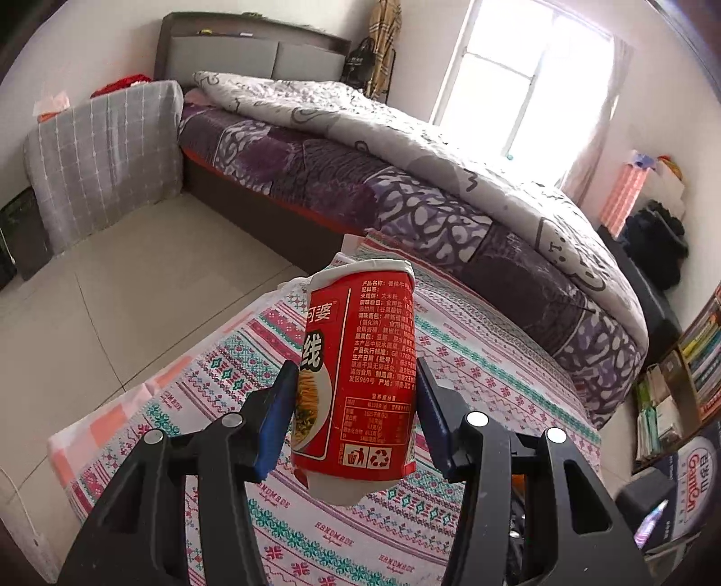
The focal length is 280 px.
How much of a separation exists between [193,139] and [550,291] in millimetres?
1178

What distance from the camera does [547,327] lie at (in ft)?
1.468

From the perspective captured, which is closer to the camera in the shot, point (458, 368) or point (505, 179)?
point (458, 368)

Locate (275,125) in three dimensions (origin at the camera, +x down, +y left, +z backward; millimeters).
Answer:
(-544, 250, -724)

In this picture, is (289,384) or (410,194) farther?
(410,194)

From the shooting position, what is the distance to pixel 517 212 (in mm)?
503

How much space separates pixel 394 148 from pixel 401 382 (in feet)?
2.112

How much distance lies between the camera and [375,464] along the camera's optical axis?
86mm

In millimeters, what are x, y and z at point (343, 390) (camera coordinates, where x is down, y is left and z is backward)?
(33, 4, -97)

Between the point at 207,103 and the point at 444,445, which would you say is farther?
the point at 207,103

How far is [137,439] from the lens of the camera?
7.38 inches

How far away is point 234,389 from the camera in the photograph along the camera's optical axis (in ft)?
0.871

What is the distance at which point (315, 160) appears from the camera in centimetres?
60.6

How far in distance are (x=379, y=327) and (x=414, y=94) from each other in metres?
2.765

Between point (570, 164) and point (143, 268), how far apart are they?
2.768 metres

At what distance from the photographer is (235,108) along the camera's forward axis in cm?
78.4

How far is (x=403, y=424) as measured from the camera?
0.094m

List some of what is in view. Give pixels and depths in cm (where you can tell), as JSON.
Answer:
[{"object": "bookshelf", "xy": [694, 361]}, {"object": "red cup", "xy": [361, 370], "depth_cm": 9.9}, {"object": "bed", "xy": [406, 180], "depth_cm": 57.7}]
